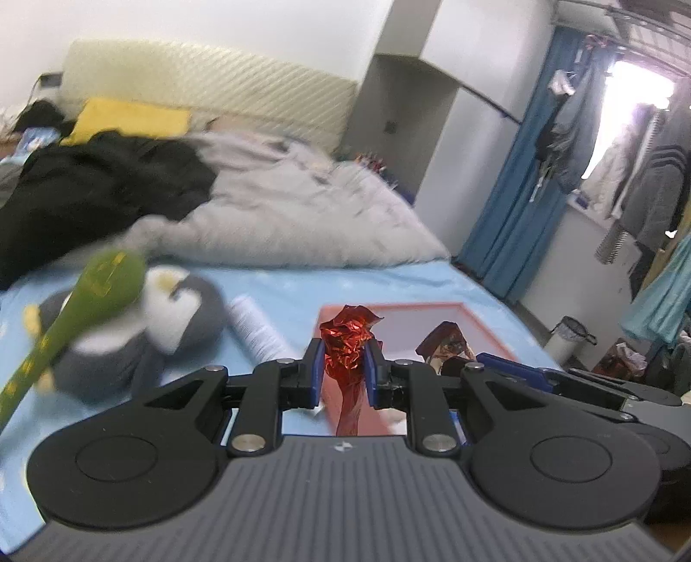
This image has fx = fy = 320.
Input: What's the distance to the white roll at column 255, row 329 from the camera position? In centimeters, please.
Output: 48.8
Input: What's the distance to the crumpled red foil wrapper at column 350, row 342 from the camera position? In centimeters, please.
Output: 15.7
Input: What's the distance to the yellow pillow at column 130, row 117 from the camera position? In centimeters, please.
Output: 125.4
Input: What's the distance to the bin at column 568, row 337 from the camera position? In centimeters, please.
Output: 172.8
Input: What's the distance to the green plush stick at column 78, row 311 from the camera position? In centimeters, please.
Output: 29.1
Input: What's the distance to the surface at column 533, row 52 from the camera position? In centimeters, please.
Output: 162.5
